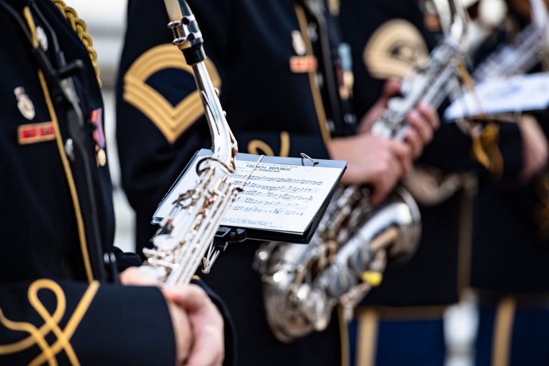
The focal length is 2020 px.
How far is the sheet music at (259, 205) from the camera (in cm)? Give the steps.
Endpoints: (151, 223), (346, 163)
Real size: about 21.9 cm
Size in the image = sqrt((346 - 151)^2 + (223 - 163)^2) = 204 px
Depth = focal length * real size / size in the image = 2020 * 21.9 / 204 = 216.9 cm
